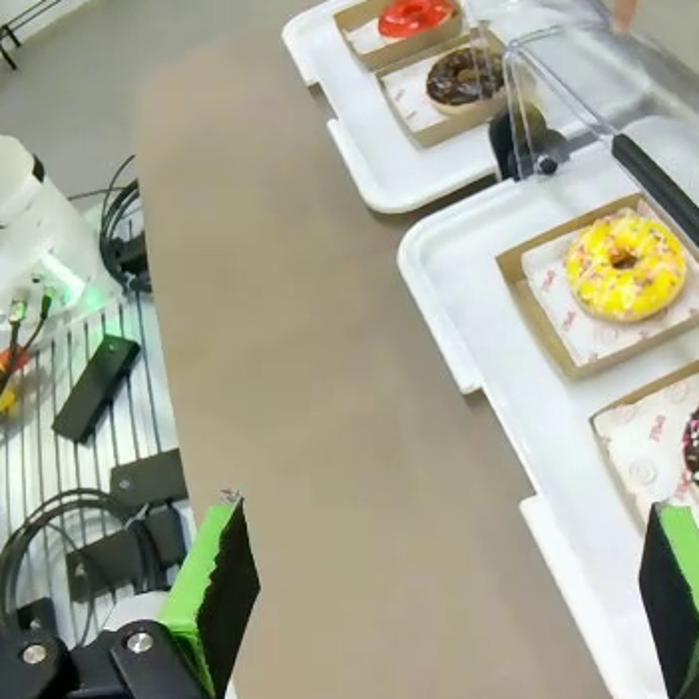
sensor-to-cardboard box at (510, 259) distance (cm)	58.1
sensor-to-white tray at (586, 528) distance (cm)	46.2
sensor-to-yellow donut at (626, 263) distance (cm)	56.5
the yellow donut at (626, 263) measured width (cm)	9.4
